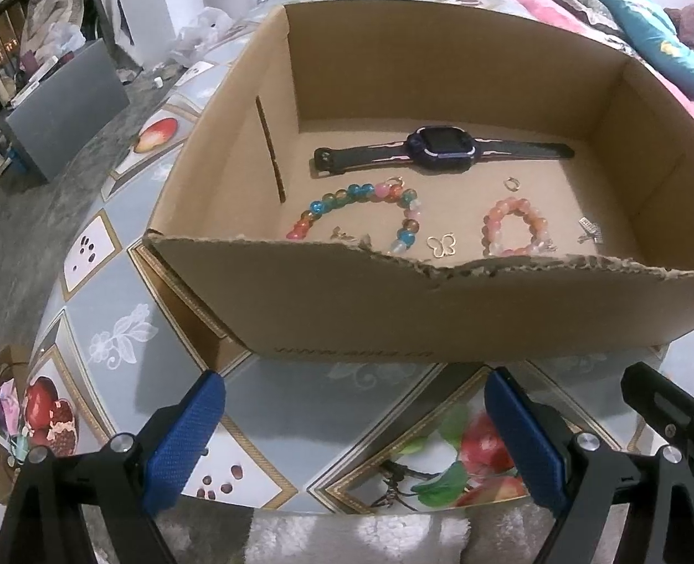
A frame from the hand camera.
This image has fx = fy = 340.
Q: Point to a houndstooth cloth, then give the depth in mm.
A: I don't see any houndstooth cloth in this image.
Q: camera to the small gold butterfly charm at [442, 247] distance pls
A rough figure will do. Answer in a sentence.
A: The small gold butterfly charm at [442, 247] sits about 208mm away.
